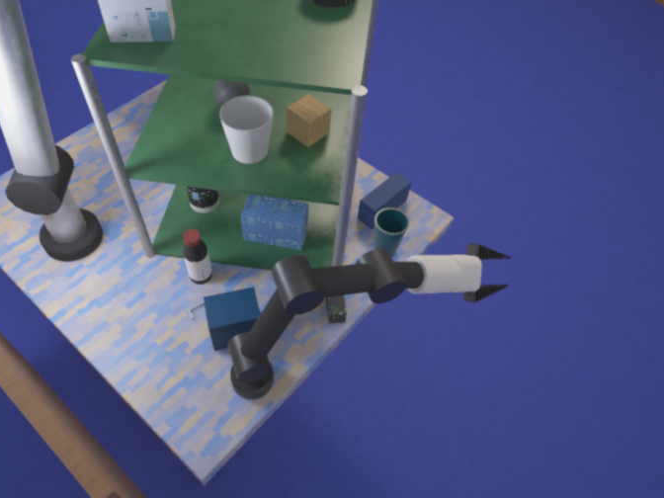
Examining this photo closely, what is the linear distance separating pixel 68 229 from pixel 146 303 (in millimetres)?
213

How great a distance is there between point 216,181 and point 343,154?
0.752ft

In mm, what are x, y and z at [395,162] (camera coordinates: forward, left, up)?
(2258, -264, 361)

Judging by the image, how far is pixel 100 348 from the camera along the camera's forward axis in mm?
965

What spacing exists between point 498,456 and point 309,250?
92.2 cm

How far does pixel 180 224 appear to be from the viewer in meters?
1.13

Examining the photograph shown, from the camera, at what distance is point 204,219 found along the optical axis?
1143 mm

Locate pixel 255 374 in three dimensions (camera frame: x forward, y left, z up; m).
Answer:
(0.860, 0.124, -0.203)

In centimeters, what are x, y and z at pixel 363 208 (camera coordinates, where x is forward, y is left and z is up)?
(114.3, -6.5, 8.5)

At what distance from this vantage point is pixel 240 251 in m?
1.10

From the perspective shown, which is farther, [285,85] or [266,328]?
[266,328]

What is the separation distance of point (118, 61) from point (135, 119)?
0.65 meters

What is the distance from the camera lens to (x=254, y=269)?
3.570 ft

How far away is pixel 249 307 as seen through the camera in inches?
36.82

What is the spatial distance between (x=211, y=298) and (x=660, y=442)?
4.772 feet

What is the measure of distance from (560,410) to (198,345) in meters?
1.21

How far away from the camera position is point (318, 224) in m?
1.16

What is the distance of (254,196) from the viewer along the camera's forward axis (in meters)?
1.09

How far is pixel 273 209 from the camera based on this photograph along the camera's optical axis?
1.07 metres
